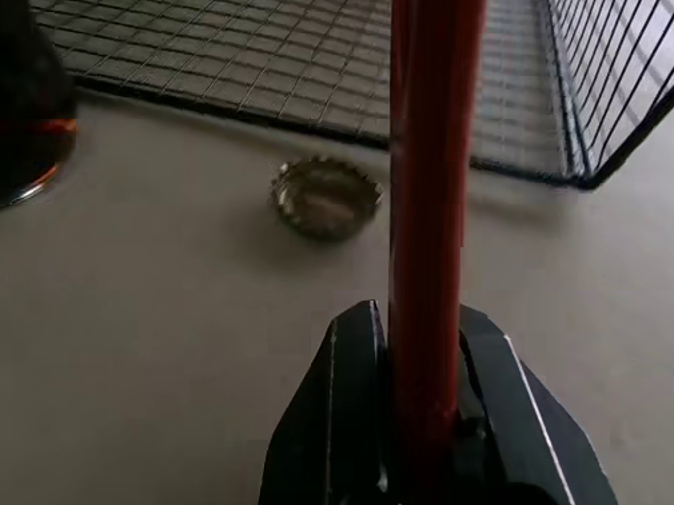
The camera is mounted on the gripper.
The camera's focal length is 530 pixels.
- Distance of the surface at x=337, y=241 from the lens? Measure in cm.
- 16 cm
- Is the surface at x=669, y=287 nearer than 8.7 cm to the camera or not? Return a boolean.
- false
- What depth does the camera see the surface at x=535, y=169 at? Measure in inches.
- 7 in
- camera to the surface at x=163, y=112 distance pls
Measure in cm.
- 18 cm
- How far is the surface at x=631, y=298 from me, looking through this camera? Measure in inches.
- 6 in
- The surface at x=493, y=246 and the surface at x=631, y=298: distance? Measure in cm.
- 4 cm
